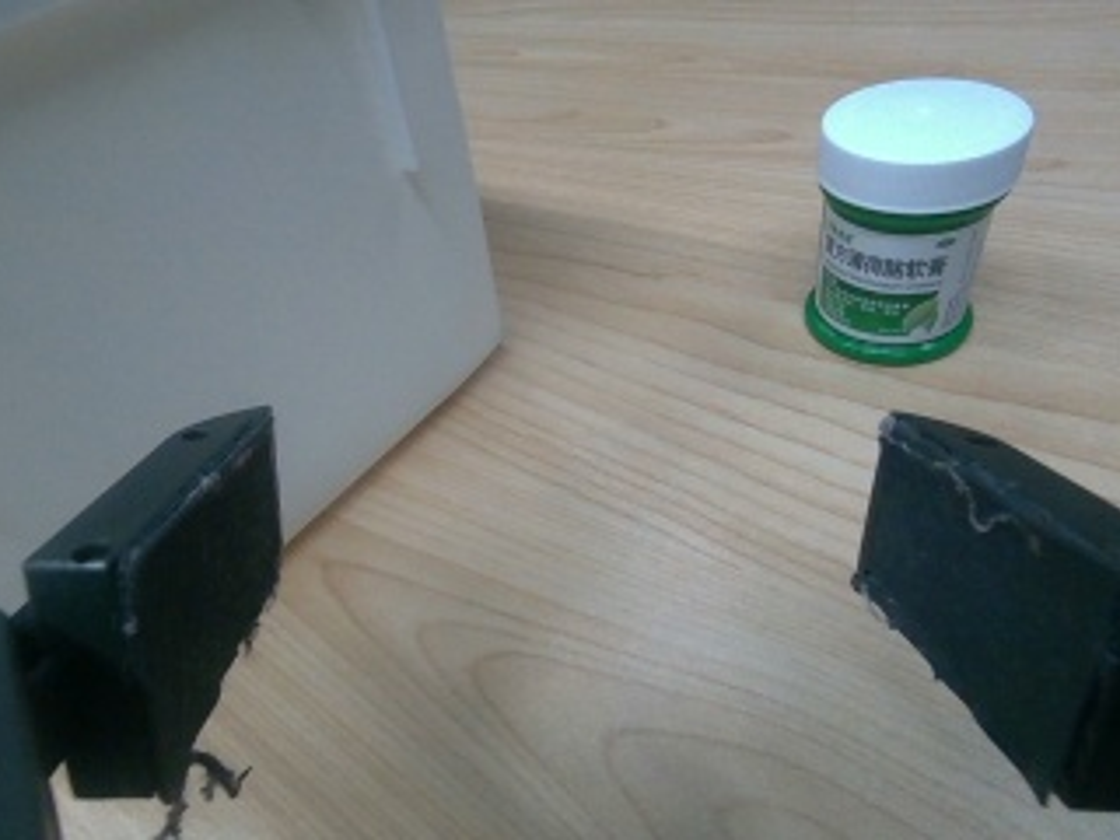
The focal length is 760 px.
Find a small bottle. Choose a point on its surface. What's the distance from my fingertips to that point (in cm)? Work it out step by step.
Where the fingertips would meet: at (555, 463), depth ≈ 11.2 cm
Small bottle: at (925, 138), depth ≈ 15.7 cm
Forward = object depth − fingertip depth = 15.7 − 11.2 = 4.5 cm
Right of the fingertips ≈ 8.0 cm
Down from the fingertips ≈ -6.5 cm
Straight-line distance = √(forward² + right² + down²) = √(4.5² + 8.0² + (-6.5)²) = 11.2 cm
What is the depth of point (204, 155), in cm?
12.8
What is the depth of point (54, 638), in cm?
6.3
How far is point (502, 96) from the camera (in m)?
0.358
